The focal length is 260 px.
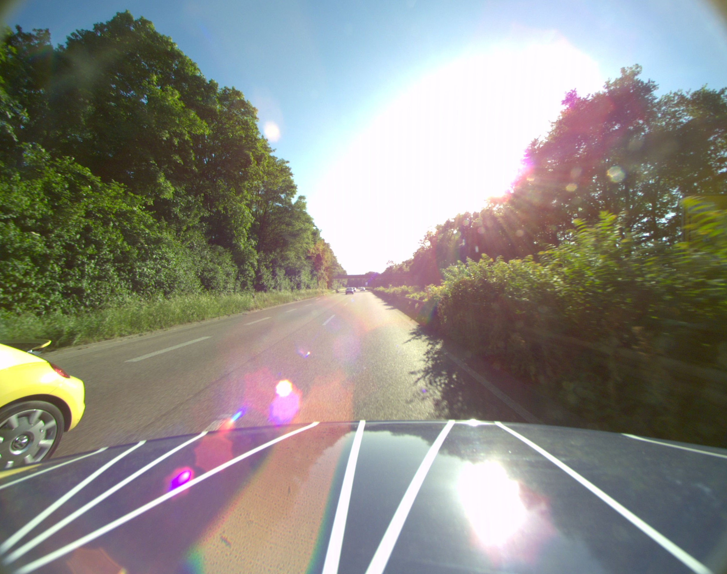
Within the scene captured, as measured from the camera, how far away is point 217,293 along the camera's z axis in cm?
1894

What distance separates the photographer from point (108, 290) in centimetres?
1108

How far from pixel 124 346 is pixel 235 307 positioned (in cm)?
908

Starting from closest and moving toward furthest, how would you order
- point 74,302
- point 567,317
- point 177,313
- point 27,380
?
1. point 27,380
2. point 567,317
3. point 74,302
4. point 177,313

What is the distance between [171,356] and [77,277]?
6.69 meters

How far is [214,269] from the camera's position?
20.1m

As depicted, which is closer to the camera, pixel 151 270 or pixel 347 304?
pixel 151 270

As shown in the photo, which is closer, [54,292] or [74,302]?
[54,292]

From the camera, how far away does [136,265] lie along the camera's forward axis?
41.0 ft

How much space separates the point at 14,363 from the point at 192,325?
11.6m

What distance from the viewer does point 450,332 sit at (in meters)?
7.87

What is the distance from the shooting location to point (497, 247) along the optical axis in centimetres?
3591

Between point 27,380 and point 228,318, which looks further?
point 228,318

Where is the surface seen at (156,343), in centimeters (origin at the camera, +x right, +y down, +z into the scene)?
(-690, 189, 874)

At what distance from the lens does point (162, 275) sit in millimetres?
13947

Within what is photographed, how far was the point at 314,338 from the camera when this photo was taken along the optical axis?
8.73m

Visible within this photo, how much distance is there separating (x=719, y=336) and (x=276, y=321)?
551 inches

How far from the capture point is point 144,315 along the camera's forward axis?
10.4 metres

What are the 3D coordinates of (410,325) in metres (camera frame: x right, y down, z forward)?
(1.96, 1.61, 11.04)

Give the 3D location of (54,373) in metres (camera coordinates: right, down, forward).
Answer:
(-3.18, 0.89, 2.69)

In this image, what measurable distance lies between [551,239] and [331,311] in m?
24.8

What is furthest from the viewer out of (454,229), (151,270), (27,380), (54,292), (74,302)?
(454,229)

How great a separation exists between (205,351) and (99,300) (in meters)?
7.25
